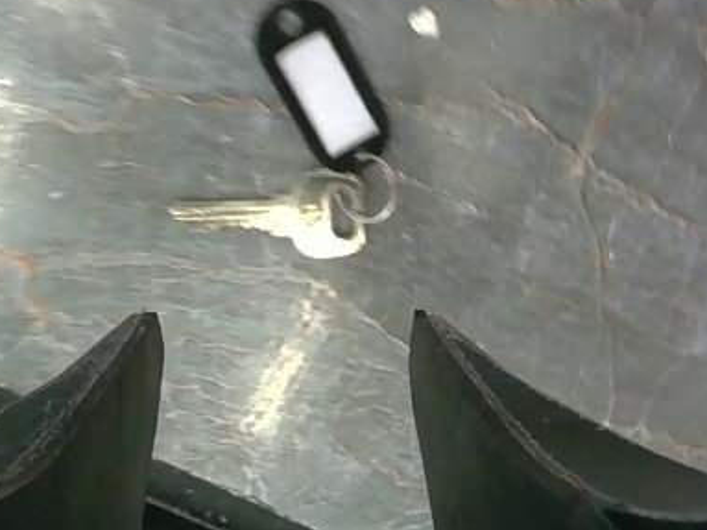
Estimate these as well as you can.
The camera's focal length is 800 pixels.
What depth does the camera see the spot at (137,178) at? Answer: 21.5 centimetres
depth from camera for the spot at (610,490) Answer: 7.3 centimetres
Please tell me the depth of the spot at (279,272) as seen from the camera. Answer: 22.5 centimetres
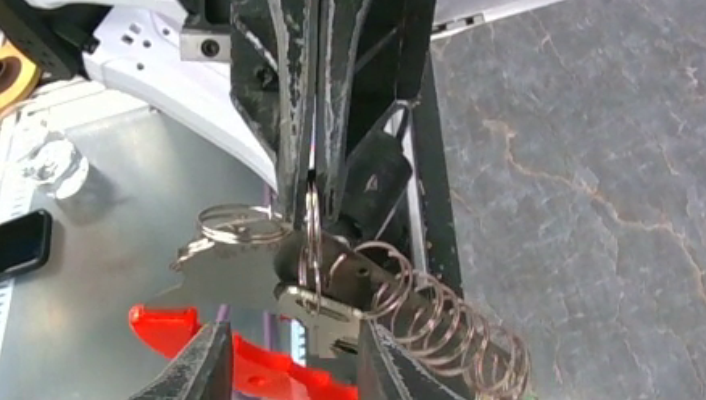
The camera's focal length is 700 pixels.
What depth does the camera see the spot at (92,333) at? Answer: 69.4 centimetres
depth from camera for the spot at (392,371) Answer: 11.2 centimetres
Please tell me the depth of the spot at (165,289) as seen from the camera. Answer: 69.3 centimetres
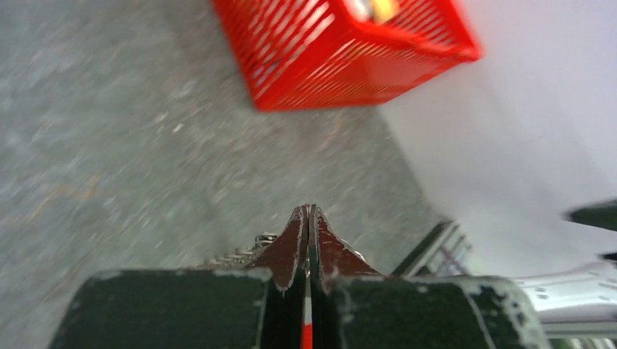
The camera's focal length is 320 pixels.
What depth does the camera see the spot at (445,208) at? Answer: 78.3 centimetres
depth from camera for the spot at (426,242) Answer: 68.2 centimetres
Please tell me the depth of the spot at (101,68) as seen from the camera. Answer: 38.5 centimetres
